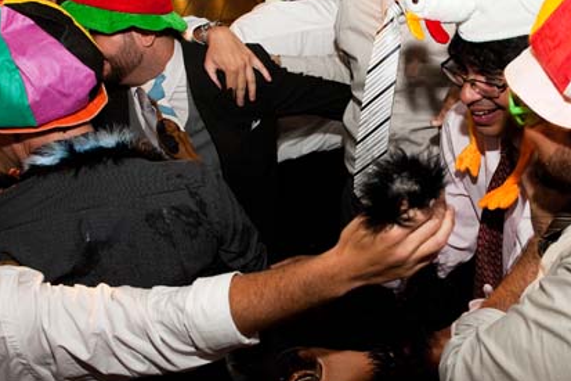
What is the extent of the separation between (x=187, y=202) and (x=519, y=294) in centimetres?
90

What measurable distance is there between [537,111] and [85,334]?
3.32 ft

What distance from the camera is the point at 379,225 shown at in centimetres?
104

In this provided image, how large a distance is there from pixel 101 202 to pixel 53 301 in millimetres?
331

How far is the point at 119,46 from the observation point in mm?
2310

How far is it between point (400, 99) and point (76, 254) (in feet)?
4.92

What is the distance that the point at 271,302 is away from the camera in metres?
1.19

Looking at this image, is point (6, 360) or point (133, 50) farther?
point (133, 50)

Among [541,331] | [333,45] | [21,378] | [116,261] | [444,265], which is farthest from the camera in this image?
[333,45]

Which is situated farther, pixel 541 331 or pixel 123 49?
pixel 123 49

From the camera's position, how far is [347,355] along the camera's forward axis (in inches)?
70.8

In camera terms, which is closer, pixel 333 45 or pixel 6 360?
pixel 6 360

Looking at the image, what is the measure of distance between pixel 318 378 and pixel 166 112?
3.93 feet

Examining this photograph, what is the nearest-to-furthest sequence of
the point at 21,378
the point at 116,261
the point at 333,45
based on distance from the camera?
1. the point at 21,378
2. the point at 116,261
3. the point at 333,45

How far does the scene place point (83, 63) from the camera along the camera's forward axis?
1608 mm

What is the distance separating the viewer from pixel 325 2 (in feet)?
10.5

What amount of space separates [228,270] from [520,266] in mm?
852

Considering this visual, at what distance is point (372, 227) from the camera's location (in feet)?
3.44

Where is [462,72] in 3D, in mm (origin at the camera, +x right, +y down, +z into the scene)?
(558, -371, 1783)

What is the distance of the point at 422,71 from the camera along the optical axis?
2402 mm

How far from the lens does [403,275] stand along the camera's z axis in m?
1.09

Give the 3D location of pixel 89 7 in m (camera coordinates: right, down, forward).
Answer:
(-0.78, -0.72, 2.30)

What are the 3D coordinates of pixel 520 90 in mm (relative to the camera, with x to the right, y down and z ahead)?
(480, -203, 1150)
